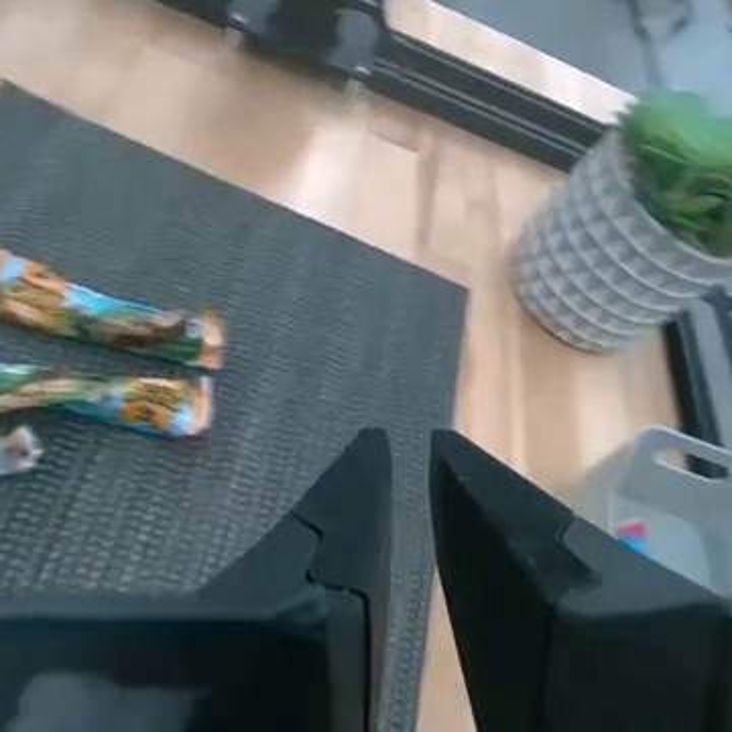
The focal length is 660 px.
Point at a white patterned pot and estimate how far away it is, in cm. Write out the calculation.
Pixel: (611, 275)
Endpoints: (549, 198), (668, 317)
Apparent span = √((668 − 549)² + (317 − 198)²) = 168 px
Physical span ≈ 12.1 cm
Depth = focal length × physical span ÷ apparent span = 660 × 12.1 ÷ 168 = 47.5 cm
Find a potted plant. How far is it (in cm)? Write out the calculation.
Pixel: (678, 192)
Endpoints: (585, 157), (713, 285)
Apparent span = √((713 − 585)² + (285 − 157)²) = 181 px
Physical span ≈ 12.2 cm
Depth = focal length × physical span ÷ apparent span = 660 × 12.2 ÷ 181 = 44.5 cm
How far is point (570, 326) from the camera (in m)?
0.500
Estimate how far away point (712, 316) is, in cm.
216.4
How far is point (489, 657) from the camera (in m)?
0.078
